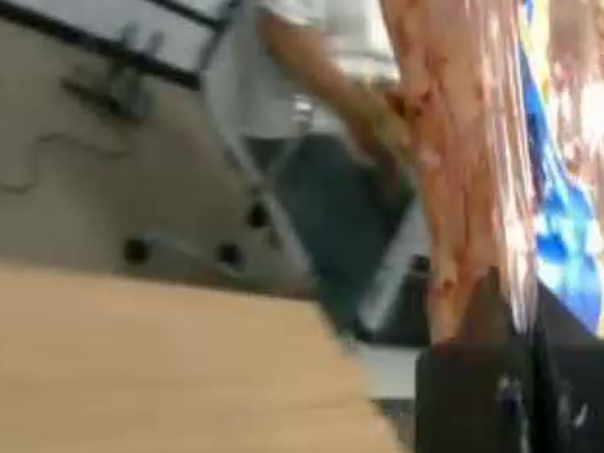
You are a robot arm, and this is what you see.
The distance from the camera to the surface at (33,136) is 254.5 centimeters.
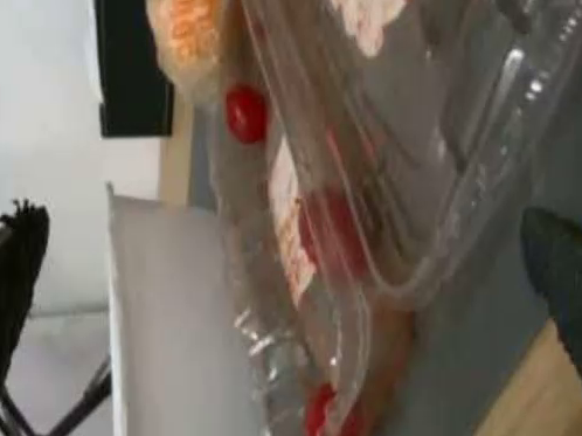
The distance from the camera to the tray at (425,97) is 17.9 centimeters.
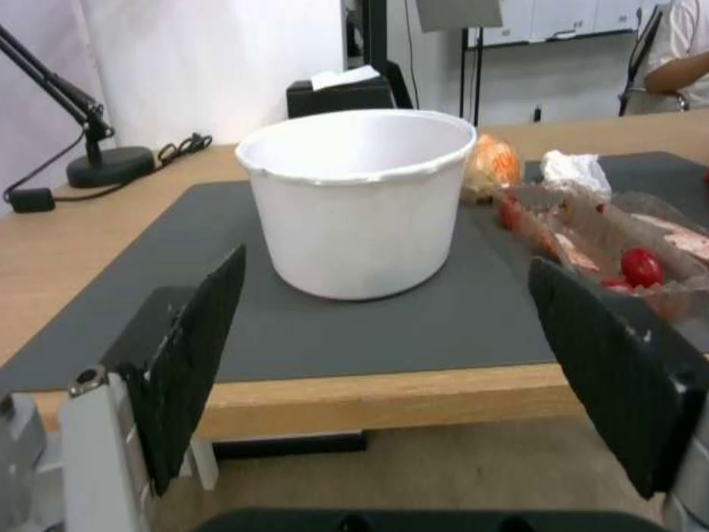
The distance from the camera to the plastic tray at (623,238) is 33.3 centimeters.
